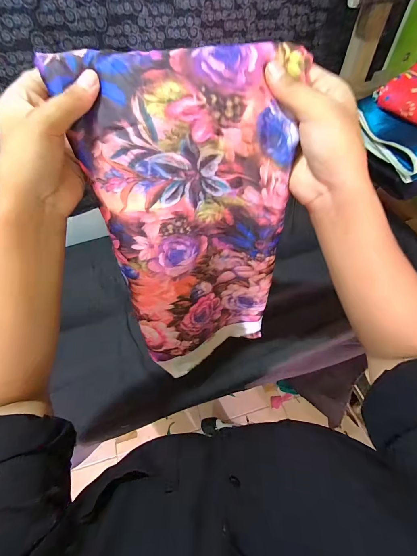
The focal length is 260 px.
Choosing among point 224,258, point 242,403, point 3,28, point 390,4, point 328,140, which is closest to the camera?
point 328,140

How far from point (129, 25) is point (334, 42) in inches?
20.37

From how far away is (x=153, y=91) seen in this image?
191 mm

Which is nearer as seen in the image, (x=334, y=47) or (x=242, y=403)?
(x=334, y=47)

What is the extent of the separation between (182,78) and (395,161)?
0.44m

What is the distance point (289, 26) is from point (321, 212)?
27.58 inches

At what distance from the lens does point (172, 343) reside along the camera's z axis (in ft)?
1.27

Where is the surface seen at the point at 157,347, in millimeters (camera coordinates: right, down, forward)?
(-77, 104, 390)

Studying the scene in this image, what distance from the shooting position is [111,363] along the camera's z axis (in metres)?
0.51

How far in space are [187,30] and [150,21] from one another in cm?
8.0

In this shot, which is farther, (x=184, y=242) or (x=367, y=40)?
(x=367, y=40)

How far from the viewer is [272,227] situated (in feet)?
0.92

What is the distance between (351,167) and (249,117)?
86mm

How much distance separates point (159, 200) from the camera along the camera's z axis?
0.811 ft

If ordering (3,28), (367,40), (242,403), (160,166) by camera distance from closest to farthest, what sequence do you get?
(160,166) → (3,28) → (367,40) → (242,403)

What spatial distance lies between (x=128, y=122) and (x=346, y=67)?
30.84 inches

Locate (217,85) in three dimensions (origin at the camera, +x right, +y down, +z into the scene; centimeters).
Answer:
(0.7, -14.4, 19.4)

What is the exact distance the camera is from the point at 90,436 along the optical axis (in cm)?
43.9

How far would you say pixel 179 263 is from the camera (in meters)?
0.30

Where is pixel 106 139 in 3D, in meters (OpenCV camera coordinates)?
(-0.081, -0.110, 0.206)

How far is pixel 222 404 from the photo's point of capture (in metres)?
1.26

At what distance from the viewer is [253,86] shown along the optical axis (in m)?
0.20

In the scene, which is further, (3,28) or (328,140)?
(3,28)
